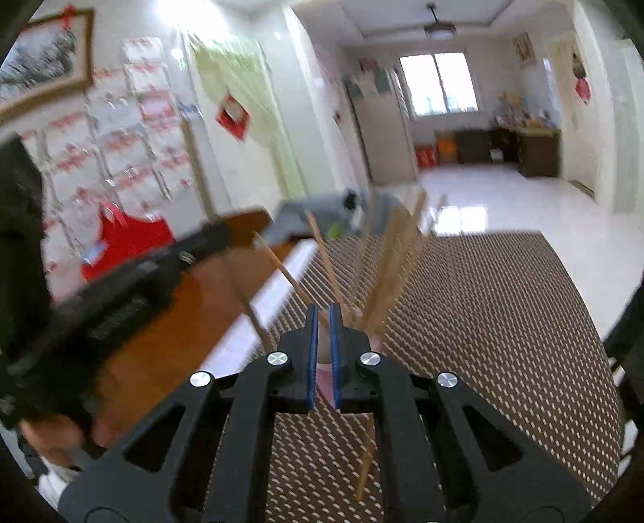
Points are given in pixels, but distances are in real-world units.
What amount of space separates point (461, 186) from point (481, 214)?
0.772 m

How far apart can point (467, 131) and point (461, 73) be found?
81.9cm

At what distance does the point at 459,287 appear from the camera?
0.369 meters

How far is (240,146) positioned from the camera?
1582 millimetres

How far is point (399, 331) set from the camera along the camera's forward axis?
33.2 cm

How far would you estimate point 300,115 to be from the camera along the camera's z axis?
177.6 centimetres

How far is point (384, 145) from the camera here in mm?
2713

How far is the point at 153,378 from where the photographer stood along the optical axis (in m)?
0.336

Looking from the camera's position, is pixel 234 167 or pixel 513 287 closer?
pixel 513 287

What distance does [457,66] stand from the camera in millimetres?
2220

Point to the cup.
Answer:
(324,382)

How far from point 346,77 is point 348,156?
1063mm

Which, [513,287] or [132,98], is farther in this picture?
[132,98]

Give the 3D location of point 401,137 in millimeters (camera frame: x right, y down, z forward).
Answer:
(919, -1299, 2584)

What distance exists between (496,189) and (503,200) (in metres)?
0.314

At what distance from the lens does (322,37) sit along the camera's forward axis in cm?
186.3

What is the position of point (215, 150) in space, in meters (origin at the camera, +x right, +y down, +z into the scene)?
(-0.627, -0.592, 1.310)

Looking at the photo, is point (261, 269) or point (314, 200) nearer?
point (261, 269)
